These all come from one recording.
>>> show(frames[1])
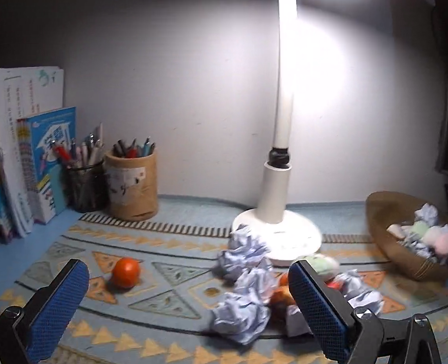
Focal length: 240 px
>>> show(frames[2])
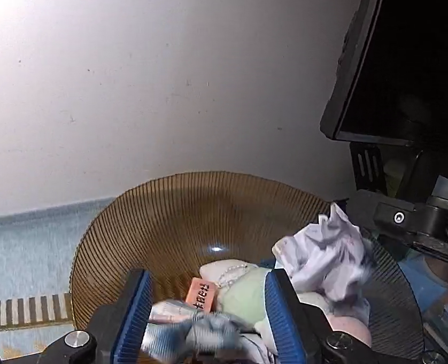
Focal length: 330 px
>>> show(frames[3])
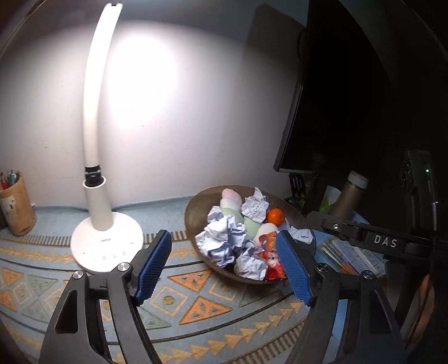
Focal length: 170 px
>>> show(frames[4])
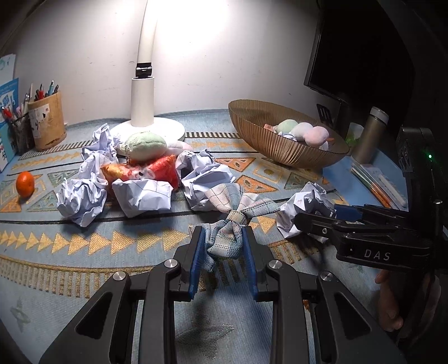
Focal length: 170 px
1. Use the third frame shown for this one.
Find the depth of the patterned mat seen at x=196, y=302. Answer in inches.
approximately 8.9 in
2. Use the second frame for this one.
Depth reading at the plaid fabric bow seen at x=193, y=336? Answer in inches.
approximately 7.0 in
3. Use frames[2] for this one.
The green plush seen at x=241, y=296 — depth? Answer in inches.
approximately 8.8 in
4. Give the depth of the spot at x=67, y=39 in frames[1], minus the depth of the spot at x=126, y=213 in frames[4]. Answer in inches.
8.8 in
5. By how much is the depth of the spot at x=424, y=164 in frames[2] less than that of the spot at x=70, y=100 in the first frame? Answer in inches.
4.1 in
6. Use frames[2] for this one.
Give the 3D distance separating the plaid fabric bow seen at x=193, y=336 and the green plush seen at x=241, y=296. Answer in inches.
approximately 2.2 in
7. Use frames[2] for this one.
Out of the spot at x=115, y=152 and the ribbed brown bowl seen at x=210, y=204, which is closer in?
the spot at x=115, y=152
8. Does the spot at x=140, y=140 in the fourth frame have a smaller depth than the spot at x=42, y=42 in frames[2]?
yes
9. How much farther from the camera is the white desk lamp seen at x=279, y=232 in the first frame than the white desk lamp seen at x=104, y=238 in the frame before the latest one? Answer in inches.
5.1 in
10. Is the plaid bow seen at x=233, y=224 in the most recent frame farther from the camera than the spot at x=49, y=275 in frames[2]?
no
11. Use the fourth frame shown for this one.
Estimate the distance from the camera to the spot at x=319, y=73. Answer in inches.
approximately 11.7 in
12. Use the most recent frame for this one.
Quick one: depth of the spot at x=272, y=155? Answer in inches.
approximately 10.5 in
